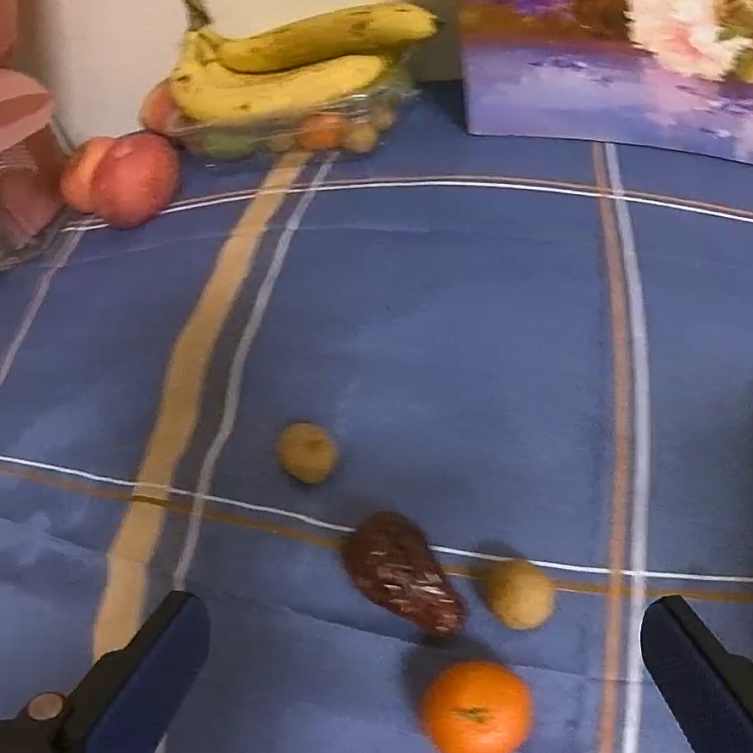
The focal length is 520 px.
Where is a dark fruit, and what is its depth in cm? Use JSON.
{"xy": [403, 575], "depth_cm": 18.7}
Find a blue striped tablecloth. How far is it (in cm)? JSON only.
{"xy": [412, 320], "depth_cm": 26.2}
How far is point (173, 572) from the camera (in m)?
0.223
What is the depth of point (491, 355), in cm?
24.7
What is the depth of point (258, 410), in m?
0.253
